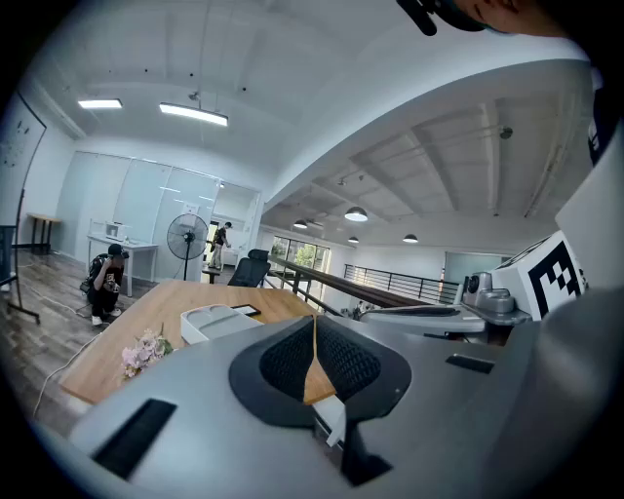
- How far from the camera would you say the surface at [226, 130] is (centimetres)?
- 239.3 cm
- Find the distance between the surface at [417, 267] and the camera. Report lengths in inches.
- 216.0 in
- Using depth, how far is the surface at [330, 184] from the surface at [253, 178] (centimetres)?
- 246.6 cm
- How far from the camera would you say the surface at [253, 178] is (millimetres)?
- 3151 mm
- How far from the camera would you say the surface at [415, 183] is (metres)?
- 3.638 m
